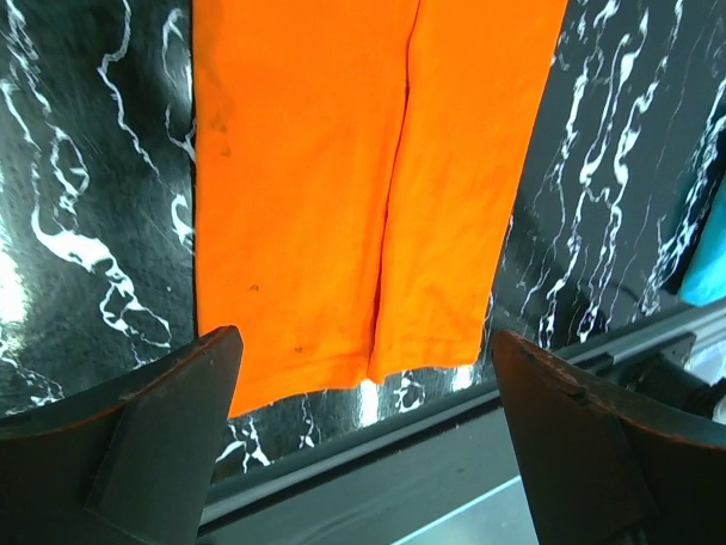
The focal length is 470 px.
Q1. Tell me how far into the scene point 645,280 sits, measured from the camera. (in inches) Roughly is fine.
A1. approximately 19 in

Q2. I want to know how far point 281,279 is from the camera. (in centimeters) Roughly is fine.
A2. approximately 26 cm

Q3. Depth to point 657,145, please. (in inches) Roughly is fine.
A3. approximately 15 in

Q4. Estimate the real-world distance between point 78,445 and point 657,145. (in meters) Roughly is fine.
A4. approximately 0.46 m

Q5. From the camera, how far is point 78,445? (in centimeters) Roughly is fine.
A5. approximately 7 cm

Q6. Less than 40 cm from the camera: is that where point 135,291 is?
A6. yes

